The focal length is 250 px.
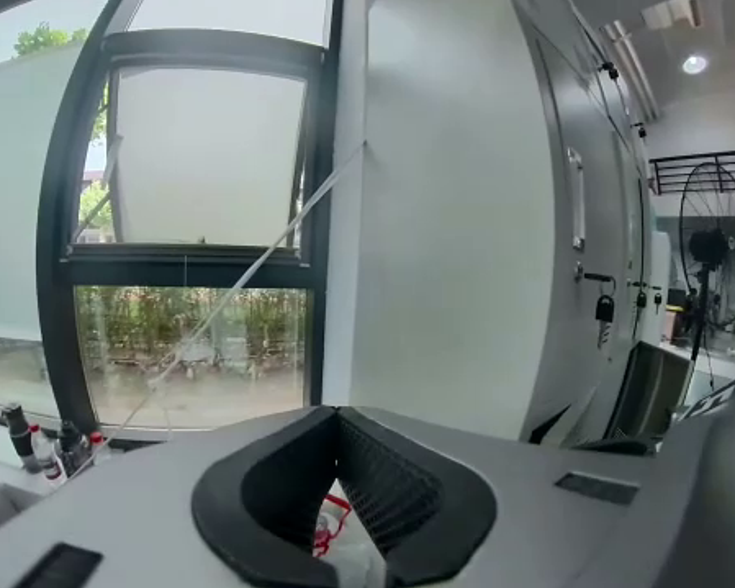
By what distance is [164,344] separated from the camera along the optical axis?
2.570 feet

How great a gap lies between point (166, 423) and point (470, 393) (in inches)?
43.07

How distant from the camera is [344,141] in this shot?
661mm

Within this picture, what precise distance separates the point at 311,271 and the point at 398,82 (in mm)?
593

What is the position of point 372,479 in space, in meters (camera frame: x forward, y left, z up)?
(0.081, -0.003, -0.069)

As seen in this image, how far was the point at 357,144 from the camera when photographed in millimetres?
560

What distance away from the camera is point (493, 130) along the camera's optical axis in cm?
23.8

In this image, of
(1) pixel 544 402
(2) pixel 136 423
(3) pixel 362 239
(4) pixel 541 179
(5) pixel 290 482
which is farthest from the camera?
(2) pixel 136 423

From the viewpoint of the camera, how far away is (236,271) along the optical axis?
70.1 centimetres

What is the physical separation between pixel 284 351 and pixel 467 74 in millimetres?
1065

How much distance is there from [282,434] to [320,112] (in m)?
0.954

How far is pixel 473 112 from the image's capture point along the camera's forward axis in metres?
0.257

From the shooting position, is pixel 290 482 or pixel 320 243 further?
pixel 320 243

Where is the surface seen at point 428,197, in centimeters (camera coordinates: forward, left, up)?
(35.2, -9.3, 14.3)

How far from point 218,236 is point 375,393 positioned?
2.710 feet

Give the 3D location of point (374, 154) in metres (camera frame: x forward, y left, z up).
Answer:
(0.502, -0.020, 0.308)

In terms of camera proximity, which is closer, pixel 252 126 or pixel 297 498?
pixel 297 498

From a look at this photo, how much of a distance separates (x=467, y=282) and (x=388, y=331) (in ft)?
0.668

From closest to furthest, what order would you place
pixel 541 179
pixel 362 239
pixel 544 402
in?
pixel 541 179
pixel 544 402
pixel 362 239

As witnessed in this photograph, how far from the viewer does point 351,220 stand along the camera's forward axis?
0.626 meters

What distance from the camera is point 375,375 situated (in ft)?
1.648

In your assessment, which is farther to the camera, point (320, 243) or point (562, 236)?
point (320, 243)

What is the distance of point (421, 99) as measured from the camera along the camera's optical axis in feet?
1.119
